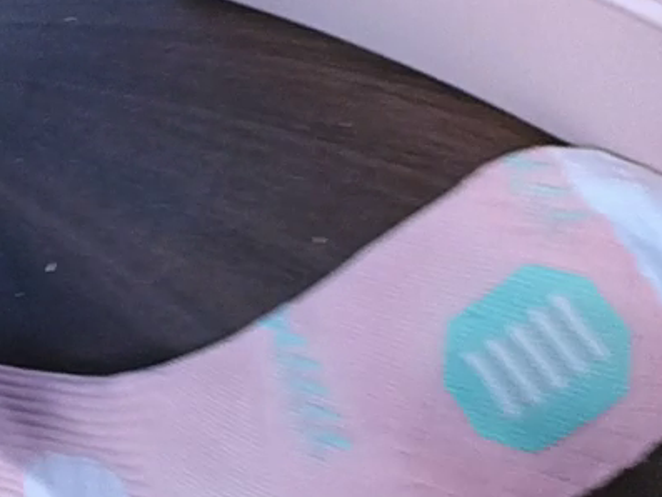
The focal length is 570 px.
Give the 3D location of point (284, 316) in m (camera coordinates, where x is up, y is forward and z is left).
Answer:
(-0.022, 0.181, 0.015)

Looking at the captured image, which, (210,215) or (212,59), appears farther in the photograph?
(212,59)

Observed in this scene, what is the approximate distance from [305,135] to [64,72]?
0.487ft

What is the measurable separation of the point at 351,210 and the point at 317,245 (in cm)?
1.6

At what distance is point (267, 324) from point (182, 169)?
0.074m

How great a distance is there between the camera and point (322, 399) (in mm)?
169

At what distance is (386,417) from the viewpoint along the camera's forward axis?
162 millimetres

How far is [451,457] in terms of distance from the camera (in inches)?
6.00

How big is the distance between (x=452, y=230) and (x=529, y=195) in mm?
27

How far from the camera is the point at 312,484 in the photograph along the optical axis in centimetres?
16.0

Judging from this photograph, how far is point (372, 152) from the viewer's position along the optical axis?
0.192 m

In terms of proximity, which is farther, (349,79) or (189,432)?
(349,79)

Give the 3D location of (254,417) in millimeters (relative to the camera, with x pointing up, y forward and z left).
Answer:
(-54, 173, 24)

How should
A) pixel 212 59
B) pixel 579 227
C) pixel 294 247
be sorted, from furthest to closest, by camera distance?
pixel 212 59 > pixel 294 247 > pixel 579 227

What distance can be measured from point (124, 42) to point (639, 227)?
0.772 ft

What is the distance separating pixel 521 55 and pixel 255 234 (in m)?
0.105

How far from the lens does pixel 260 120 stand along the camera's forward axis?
21.0cm

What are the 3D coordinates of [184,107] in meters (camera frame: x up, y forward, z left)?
(0.059, 0.224, 0.060)

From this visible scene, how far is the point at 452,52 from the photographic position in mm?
168

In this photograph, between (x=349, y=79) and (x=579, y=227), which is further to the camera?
(x=349, y=79)

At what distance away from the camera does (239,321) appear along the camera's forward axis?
18.5 centimetres

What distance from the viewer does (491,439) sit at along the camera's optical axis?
5.93 inches

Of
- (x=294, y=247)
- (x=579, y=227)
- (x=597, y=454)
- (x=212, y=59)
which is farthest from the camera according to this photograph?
(x=212, y=59)
